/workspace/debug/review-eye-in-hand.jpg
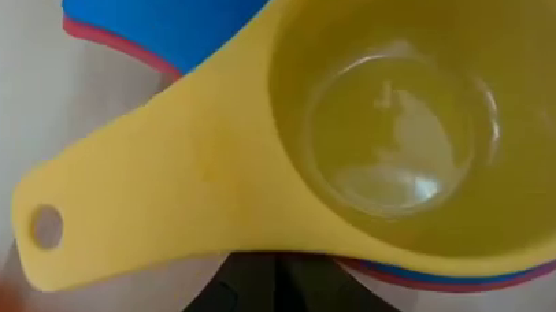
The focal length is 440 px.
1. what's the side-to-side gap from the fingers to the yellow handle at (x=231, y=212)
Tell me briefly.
It comes to 1.0 centimeters to the left.
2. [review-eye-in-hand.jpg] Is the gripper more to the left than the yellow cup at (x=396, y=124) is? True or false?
true
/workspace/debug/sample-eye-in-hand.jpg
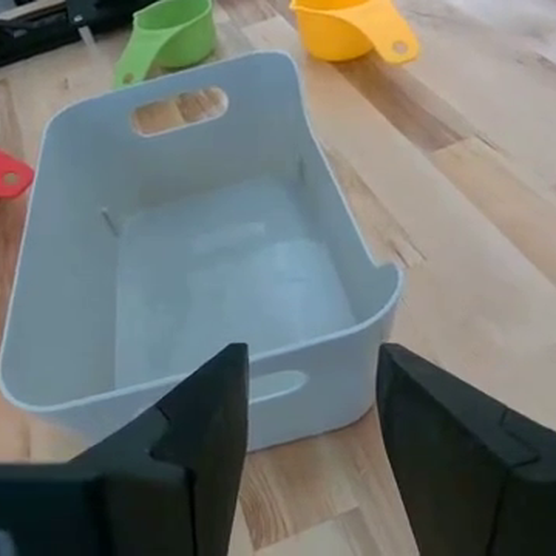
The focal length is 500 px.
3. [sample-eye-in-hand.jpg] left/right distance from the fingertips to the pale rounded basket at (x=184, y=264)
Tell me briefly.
For the pale rounded basket at (x=184, y=264): 6.2 centimeters to the left.
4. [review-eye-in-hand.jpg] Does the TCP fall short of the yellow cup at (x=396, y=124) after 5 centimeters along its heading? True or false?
false
